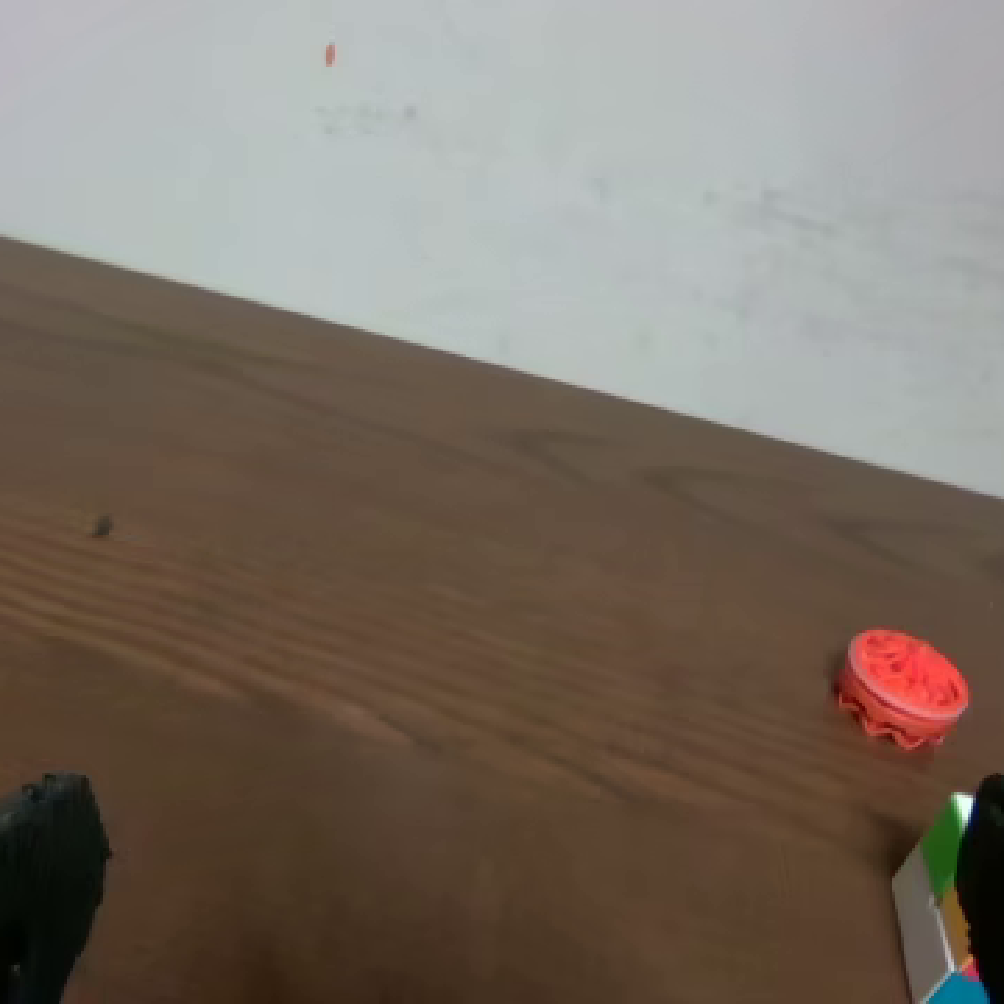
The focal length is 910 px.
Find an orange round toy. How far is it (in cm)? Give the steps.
Location: (902, 687)
Opposite edges: (843, 661), (957, 718)
Size in pixels = sqrt((957 - 843)**2 + (718 - 661)**2) = 127 px
Actual size ~ 5.0 cm
Depth = focal length * actual size / size in pixels = 910 * 5.0 / 127 = 35.8 cm
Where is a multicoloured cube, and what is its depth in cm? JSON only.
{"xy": [932, 891], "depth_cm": 28.6}
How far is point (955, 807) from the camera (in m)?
0.288
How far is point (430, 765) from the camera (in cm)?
31.9
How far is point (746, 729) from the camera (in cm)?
36.9
